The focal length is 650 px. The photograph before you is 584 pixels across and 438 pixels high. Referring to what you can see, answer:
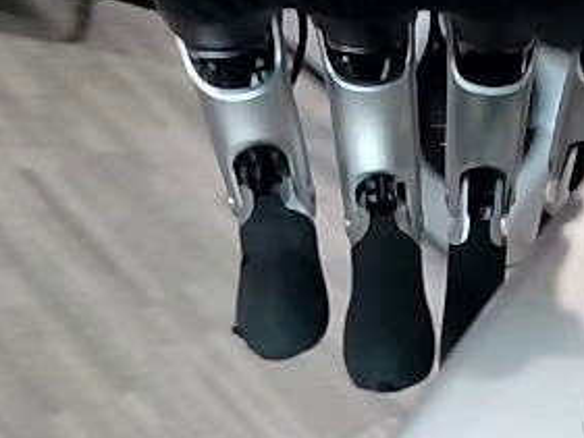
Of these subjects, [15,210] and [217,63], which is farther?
[15,210]

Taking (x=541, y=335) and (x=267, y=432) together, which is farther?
(x=267, y=432)

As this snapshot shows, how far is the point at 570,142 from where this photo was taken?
0.139m

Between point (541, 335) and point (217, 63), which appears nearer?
point (541, 335)

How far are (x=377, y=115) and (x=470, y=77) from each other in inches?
0.77

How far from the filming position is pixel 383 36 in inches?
4.51

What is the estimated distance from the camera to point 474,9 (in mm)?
71

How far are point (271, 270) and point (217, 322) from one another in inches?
37.91

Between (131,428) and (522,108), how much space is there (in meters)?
0.852

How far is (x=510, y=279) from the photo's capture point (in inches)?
3.79

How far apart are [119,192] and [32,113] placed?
0.232 meters

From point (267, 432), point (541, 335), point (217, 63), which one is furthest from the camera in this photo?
point (267, 432)

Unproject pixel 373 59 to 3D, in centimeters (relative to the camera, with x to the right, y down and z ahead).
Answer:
(1.5, -2.8, 11.9)

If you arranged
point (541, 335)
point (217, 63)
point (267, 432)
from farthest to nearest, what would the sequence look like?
point (267, 432) → point (217, 63) → point (541, 335)

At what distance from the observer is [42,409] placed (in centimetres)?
86.6

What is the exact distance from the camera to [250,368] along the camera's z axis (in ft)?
3.332

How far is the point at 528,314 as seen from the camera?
0.090m

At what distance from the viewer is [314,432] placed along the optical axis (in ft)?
3.135

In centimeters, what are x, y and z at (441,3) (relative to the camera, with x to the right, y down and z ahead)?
(1.6, -2.4, 7.2)

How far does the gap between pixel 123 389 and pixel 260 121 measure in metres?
0.867

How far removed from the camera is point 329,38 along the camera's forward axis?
0.118m

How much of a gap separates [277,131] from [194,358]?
3.008ft

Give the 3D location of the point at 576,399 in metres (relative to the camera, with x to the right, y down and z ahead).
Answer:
(0.038, 0.024, 0.080)
